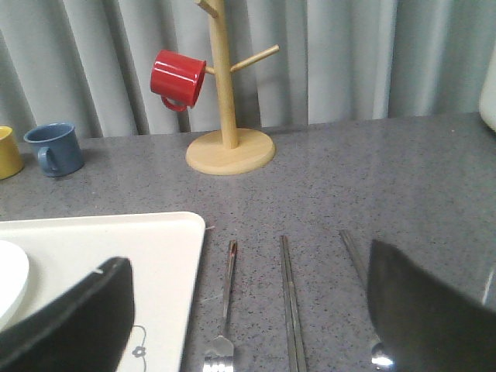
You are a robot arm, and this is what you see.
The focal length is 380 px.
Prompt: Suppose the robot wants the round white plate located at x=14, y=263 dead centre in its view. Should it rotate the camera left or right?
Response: left

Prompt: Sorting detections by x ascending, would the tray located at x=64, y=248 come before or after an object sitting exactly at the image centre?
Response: before

